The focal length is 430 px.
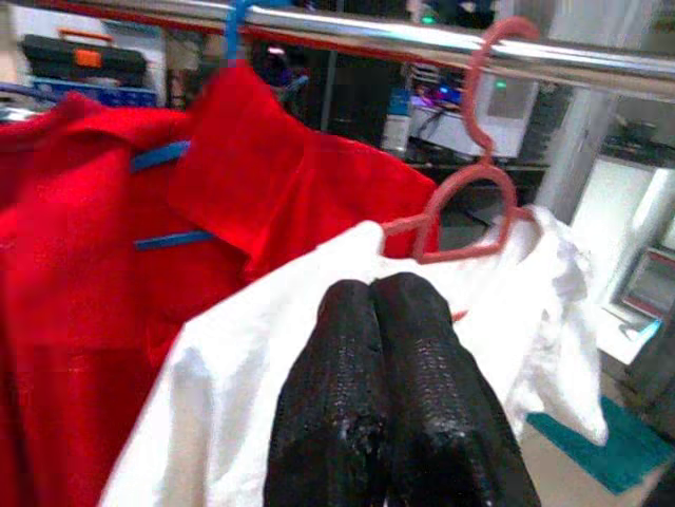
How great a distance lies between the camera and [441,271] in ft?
0.870

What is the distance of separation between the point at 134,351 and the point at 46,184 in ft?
0.364

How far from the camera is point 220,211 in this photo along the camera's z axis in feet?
0.882

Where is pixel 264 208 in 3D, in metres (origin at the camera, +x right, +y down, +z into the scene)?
(-0.050, -0.027, 0.282)

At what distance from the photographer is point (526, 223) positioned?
27.7 centimetres

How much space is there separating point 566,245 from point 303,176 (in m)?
0.174

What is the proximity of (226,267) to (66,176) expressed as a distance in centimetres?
10.4

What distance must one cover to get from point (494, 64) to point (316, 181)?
134mm

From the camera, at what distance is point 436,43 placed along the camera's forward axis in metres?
0.221

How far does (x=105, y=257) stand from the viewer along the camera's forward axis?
0.792 ft

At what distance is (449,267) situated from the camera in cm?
26.7

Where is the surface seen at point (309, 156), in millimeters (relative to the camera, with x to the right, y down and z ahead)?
(-21, -63, 293)

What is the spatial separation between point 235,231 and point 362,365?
0.222 metres

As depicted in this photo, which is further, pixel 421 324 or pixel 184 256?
pixel 184 256

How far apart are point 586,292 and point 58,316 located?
12.41 inches

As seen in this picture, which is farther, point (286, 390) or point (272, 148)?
point (272, 148)

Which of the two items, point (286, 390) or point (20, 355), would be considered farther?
point (20, 355)

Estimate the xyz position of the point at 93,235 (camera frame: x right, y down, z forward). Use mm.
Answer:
(-135, -8, 233)

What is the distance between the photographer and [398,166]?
1.042ft

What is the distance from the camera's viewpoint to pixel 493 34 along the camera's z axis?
21.2 centimetres

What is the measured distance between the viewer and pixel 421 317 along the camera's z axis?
0.076 m
